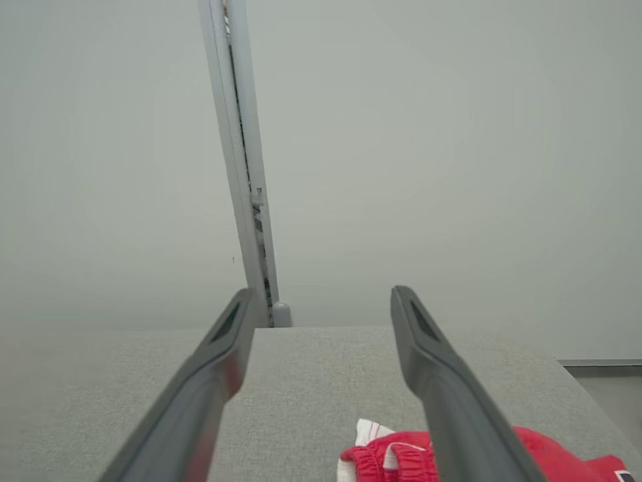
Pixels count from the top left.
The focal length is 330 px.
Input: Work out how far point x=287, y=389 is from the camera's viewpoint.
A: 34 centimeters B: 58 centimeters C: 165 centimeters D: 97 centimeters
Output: A
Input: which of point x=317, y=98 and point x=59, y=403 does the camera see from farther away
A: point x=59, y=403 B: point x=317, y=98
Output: B
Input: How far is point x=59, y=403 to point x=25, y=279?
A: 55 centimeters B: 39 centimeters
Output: A
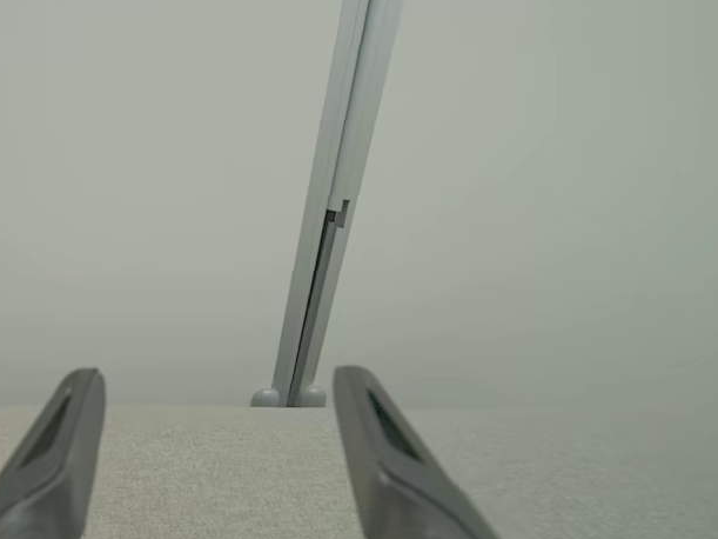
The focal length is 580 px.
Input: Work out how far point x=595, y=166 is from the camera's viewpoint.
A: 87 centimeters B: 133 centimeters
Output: A
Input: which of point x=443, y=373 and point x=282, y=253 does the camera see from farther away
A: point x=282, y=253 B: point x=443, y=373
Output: B
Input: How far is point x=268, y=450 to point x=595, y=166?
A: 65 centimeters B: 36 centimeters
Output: A
